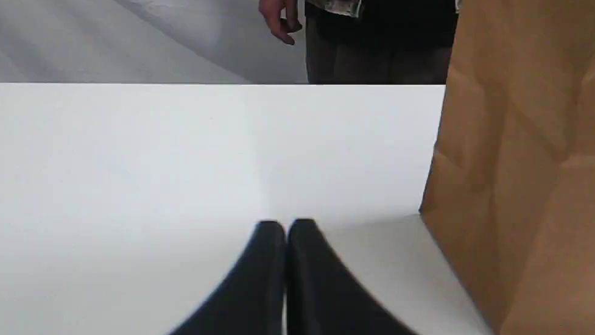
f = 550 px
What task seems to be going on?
Possibly bagging items, but it's unclear.
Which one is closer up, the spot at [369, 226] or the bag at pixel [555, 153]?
The bag at pixel [555, 153].
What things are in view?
A white table, a brown paper bag, dark gripper fingers, a person standing behind the table and a pale grey backdrop.
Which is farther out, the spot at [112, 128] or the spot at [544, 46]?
The spot at [112, 128].
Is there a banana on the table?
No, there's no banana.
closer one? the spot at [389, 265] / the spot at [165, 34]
The spot at [389, 265].
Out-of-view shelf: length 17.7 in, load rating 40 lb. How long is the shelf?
17.7 in
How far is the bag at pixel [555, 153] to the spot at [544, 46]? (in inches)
Roughly 2.2 inches.
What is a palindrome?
A palindrome is a word or phrase that reads the same forwards and backwards.
